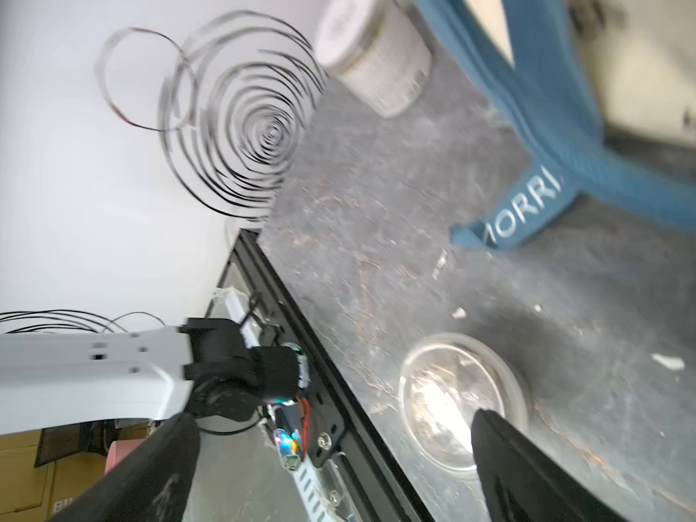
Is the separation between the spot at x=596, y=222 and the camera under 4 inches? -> nope
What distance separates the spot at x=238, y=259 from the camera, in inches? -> about 22.2 inches
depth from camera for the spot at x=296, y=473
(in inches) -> about 13.7 inches
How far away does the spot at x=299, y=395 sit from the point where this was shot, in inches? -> about 13.7 inches
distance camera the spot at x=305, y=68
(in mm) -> about 506 millimetres
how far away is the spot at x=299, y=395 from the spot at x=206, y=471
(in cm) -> about 31.7 centimetres
